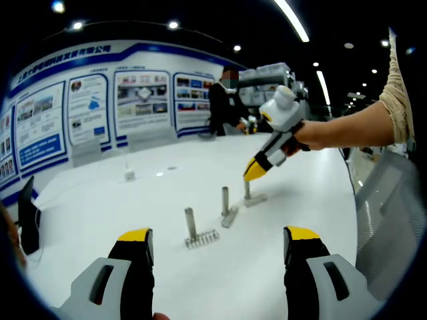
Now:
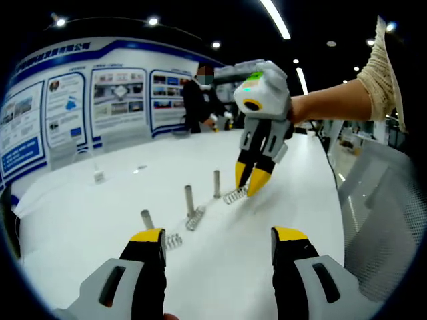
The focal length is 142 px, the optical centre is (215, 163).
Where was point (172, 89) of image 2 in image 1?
[196, 92]
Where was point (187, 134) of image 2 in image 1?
[212, 136]
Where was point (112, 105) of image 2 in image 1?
[136, 106]
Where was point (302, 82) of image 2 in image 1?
[323, 85]
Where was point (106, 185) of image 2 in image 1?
[136, 183]
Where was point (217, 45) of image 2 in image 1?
[238, 48]
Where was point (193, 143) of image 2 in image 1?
[219, 146]
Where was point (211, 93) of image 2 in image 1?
[235, 97]
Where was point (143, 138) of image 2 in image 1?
[169, 139]
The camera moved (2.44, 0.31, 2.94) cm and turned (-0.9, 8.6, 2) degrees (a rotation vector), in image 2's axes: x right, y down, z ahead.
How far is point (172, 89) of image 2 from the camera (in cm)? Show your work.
In image 1: (196, 92)
Lens distortion: too large to triangulate
Estimated depth ≈ 220.6 cm
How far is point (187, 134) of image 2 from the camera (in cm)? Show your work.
In image 1: (212, 136)
Lens distortion: small
Corrected for the turn = (212, 136) rotated by (0.9, -8.6, -2) degrees = (189, 134)
Disparity in x = 189 - 187 = 2 px, too small to triangulate
Estimated depth ≈ 110.4 cm
